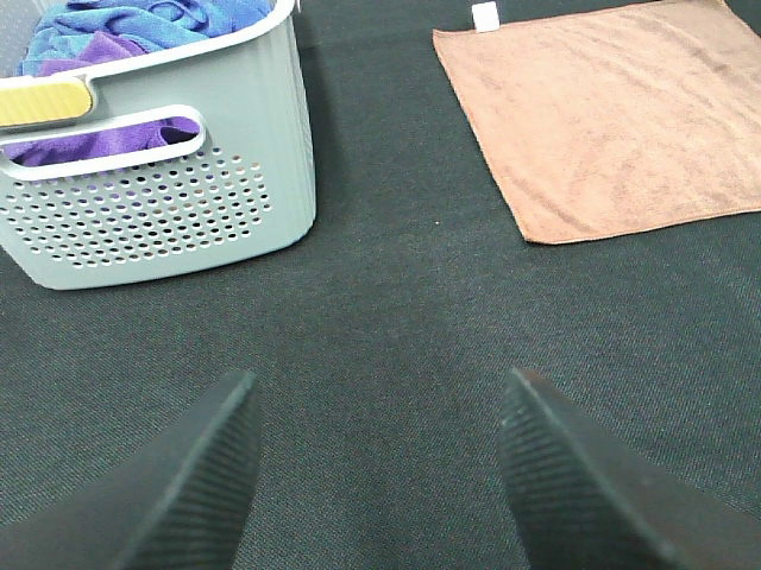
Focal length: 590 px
Q: By how much, and which way, is the grey perforated plastic basket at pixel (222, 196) off to the side of the gripper?
[A] 10 cm right
[B] 10 cm left
A: [B] 10 cm left
Q: How much farther forward along the gripper's axis is the grey perforated plastic basket than the fingertips?
[A] 18 cm
[B] 30 cm
[C] 50 cm
A: [B] 30 cm
